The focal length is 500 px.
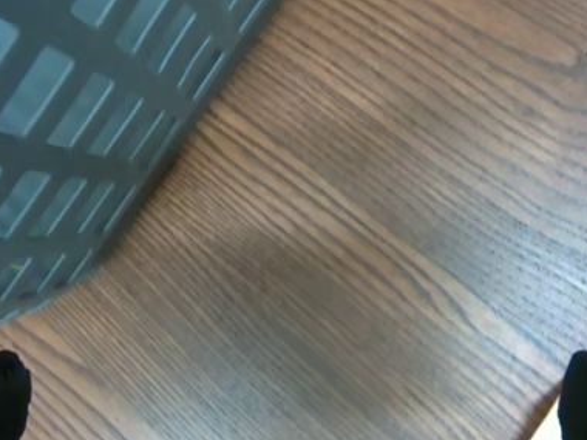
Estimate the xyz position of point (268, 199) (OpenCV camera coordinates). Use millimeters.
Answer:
(-13, -11, 264)

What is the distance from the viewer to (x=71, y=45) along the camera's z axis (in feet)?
0.43

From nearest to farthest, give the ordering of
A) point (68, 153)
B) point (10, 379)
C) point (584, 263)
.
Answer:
point (10, 379) < point (68, 153) < point (584, 263)

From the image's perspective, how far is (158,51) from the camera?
0.17m

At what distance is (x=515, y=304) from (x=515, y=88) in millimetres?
105

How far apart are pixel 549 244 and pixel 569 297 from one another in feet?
0.08

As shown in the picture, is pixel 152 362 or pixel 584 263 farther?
pixel 152 362

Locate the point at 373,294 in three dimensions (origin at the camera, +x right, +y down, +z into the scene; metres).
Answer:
(0.039, 0.037, 0.251)

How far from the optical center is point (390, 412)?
0.810ft

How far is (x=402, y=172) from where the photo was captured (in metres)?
0.25

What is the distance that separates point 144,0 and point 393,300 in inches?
6.84

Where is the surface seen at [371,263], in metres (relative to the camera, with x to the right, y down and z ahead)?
(0.039, 0.021, 0.253)

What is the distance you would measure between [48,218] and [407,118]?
0.17 meters

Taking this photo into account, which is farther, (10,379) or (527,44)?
(527,44)

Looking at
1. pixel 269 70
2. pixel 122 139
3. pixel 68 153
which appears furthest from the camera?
pixel 269 70

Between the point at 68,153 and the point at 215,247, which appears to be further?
the point at 215,247

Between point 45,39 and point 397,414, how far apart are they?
218 mm

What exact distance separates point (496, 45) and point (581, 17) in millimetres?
41

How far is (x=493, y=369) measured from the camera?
239 millimetres

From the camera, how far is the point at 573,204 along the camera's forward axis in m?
0.24

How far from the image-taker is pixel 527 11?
246 mm

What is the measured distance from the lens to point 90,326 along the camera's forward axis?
0.914ft

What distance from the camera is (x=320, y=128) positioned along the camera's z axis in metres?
0.26
